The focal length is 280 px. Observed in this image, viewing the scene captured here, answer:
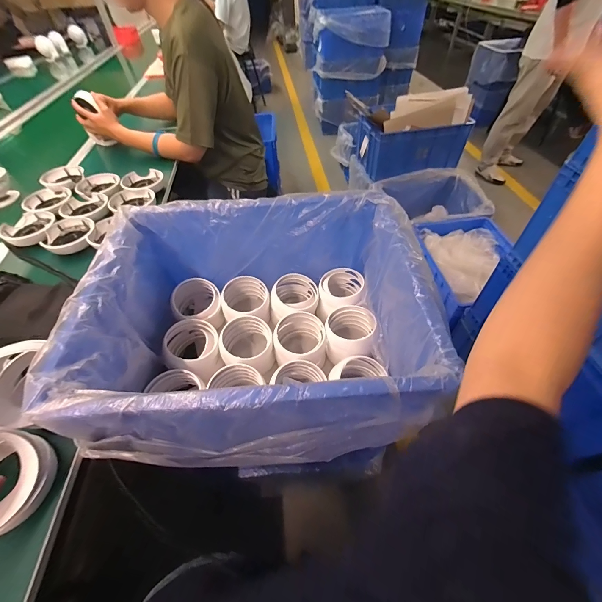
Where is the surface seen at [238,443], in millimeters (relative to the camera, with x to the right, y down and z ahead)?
(-87, 200, 398)

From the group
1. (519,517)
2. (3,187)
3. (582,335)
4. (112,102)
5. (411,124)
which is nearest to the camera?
(582,335)

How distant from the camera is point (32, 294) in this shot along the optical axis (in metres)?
0.53

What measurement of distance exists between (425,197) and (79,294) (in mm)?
1877

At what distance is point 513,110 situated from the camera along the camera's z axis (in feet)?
6.21

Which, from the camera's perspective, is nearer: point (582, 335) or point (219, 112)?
point (582, 335)

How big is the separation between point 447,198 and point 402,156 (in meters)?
0.44

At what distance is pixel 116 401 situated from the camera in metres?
0.34

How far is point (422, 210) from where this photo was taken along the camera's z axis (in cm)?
185.2

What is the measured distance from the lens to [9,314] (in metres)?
0.51

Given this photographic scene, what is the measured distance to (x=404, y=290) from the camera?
0.47 metres

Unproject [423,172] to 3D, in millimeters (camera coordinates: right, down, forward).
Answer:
(732, -764, 1689)

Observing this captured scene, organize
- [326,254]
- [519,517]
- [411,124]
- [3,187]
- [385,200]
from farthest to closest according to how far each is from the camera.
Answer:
[411,124], [3,187], [326,254], [385,200], [519,517]

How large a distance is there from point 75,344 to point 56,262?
15.81 inches

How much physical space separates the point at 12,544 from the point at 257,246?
0.58 meters

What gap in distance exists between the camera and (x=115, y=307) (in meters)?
0.47

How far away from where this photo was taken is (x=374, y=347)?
585 mm

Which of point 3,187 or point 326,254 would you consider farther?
point 3,187

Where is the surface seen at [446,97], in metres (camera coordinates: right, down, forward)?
(0.740, -1.035, 1.436)

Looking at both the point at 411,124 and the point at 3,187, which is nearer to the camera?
the point at 3,187

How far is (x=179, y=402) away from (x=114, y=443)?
17.0 cm

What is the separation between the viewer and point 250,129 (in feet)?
3.56

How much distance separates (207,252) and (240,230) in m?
0.11
